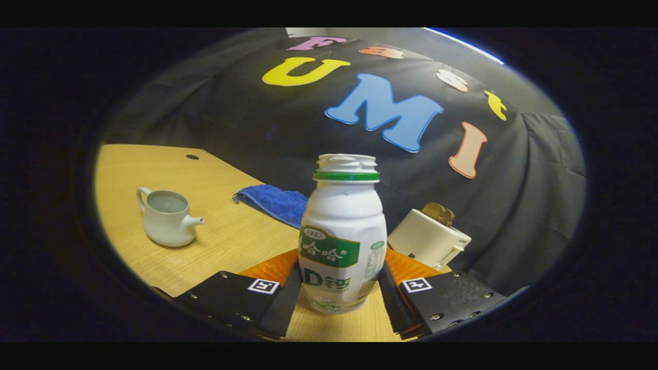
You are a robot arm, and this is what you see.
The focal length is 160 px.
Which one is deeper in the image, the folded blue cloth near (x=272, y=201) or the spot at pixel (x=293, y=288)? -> the folded blue cloth near (x=272, y=201)
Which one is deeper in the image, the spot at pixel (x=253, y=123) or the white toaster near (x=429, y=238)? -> the spot at pixel (x=253, y=123)
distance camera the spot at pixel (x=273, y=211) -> 33.6 centimetres
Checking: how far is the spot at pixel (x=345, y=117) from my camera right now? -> 43.6 centimetres
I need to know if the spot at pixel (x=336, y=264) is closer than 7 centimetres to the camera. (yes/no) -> no
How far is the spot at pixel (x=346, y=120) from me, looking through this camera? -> 43.8 centimetres
